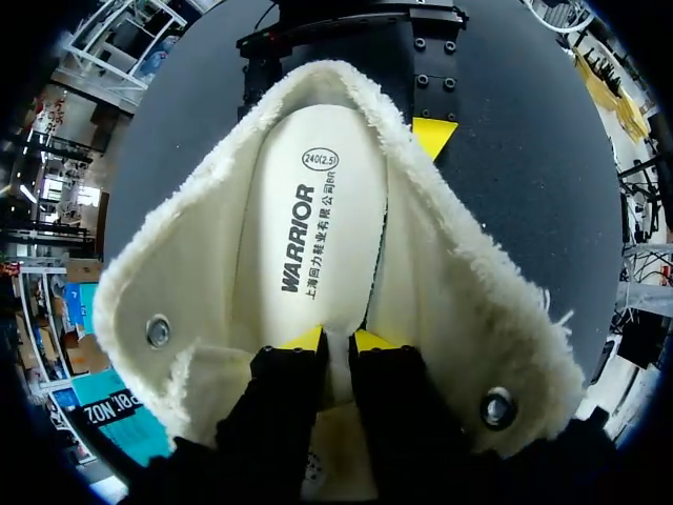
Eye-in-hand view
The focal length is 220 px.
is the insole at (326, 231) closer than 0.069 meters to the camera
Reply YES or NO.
NO
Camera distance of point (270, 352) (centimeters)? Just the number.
7.5
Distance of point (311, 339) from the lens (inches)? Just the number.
3.5
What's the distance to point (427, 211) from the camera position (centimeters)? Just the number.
6.4
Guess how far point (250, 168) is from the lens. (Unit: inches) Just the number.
3.7
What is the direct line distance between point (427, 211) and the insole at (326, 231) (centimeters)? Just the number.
4.8
